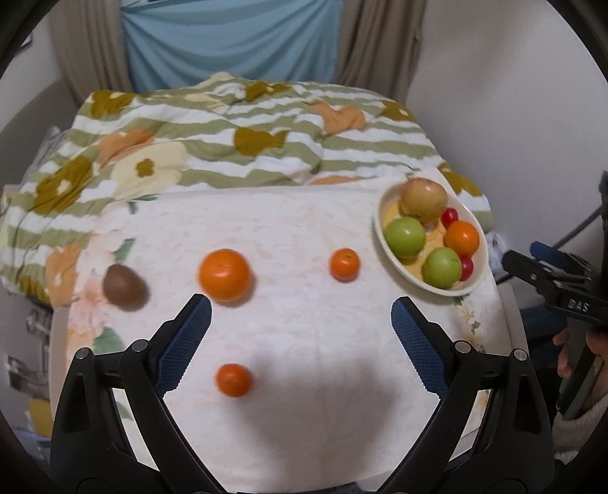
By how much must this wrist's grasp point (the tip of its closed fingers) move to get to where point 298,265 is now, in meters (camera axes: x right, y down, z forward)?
(-0.005, 0.005, 0.154)

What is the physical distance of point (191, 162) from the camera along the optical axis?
0.637 metres

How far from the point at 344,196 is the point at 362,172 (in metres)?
0.308

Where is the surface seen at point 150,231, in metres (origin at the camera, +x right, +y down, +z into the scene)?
(-0.224, -0.001, 0.291)

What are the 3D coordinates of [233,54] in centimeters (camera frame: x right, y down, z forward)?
(-41.3, -105.4, 105.1)

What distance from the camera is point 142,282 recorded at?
0.248m

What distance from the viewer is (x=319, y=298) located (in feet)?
0.861

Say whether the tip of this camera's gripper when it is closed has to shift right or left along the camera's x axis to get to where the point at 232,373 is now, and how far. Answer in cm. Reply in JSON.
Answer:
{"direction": "left", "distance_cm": 6.6}

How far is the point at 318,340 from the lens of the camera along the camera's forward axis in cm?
23.4

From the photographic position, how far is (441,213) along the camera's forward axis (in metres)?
0.291

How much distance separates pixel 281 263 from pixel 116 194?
2.047 feet

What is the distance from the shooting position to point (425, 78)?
3.029 ft

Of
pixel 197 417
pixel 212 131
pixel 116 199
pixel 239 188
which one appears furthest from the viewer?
pixel 212 131

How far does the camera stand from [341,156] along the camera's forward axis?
0.723 meters

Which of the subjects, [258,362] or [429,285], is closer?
[258,362]

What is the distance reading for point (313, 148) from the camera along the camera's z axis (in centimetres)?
66.5

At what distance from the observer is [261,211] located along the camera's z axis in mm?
327

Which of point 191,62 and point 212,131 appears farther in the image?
point 191,62

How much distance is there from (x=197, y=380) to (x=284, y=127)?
2.516 ft

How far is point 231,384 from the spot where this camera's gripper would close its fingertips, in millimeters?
132

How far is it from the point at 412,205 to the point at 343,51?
1.227 meters

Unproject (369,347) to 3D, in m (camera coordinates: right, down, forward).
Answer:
(0.073, 0.128, 0.231)

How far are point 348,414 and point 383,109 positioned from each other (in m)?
1.096

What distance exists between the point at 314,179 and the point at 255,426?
0.565 m

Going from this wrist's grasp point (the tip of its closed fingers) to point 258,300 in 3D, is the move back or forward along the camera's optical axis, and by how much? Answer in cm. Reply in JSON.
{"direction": "forward", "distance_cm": 12.5}

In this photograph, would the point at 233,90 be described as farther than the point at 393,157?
Yes

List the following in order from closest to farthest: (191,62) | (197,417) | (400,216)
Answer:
(197,417) → (400,216) → (191,62)
